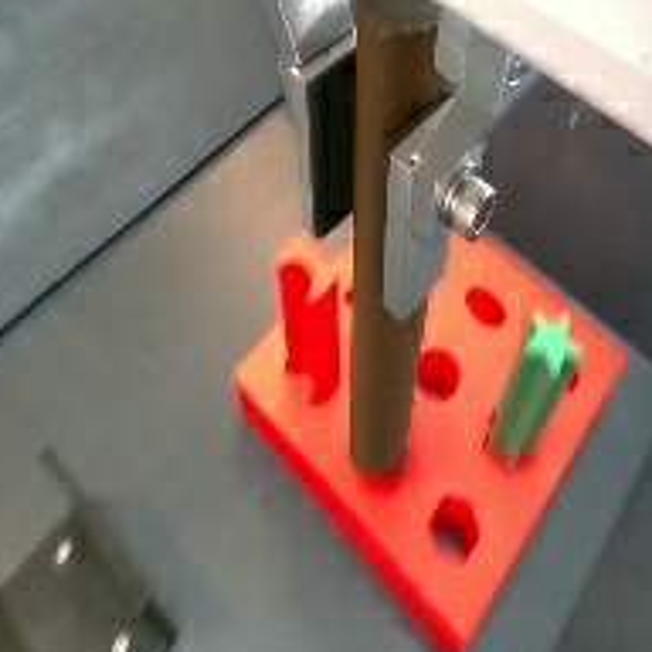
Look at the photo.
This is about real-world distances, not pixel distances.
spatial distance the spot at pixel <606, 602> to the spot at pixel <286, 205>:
405 mm
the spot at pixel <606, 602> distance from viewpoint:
372 mm
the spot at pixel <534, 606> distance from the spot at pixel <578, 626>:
32 mm
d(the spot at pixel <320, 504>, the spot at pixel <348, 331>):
109 mm
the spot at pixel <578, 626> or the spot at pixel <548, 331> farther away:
The spot at pixel <578, 626>
